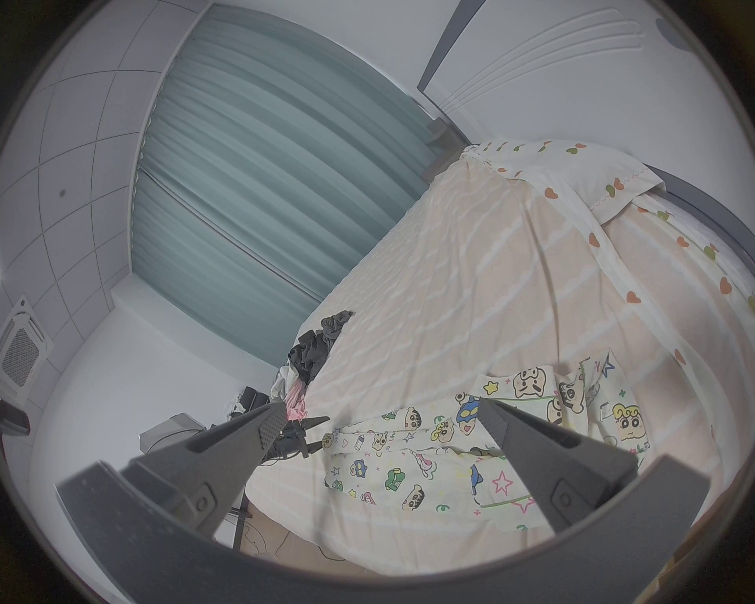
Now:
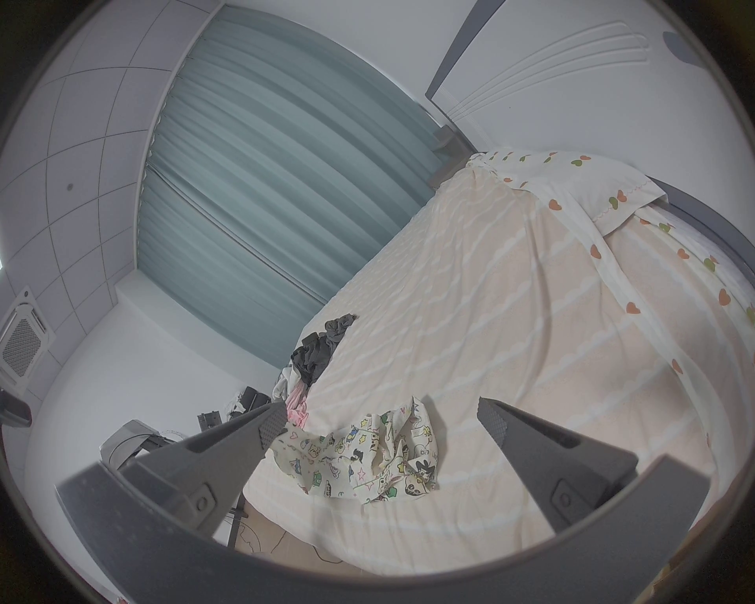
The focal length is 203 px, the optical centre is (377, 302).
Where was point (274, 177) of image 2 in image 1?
[266, 174]
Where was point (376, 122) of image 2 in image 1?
[368, 117]
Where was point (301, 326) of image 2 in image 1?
[298, 324]
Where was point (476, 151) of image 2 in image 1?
[469, 143]
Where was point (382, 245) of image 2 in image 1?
[377, 240]
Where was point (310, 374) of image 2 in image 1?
[307, 372]
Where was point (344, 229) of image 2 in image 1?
[338, 225]
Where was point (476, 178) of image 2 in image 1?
[470, 169]
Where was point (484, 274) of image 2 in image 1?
[480, 265]
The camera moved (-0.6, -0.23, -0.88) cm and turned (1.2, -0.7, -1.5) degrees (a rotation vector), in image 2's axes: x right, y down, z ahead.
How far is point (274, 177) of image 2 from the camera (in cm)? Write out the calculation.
In image 1: (266, 174)
Lens distortion: too large to triangulate
Depth: about 130.0 cm
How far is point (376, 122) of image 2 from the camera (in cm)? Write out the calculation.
In image 1: (368, 117)
Lens distortion: too large to triangulate
Depth: about 111.7 cm
